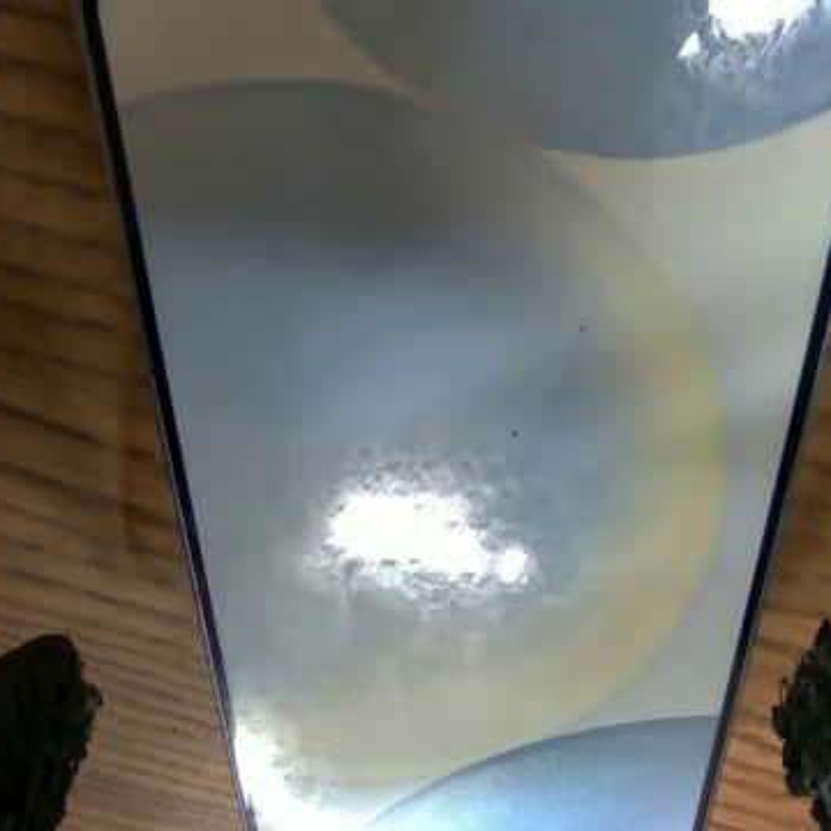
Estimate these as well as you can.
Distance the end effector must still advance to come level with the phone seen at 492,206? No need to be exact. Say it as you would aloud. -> Eleven millimetres.
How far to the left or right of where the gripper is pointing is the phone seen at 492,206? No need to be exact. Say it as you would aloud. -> Right by five millimetres.
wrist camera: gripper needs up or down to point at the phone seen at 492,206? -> Up.
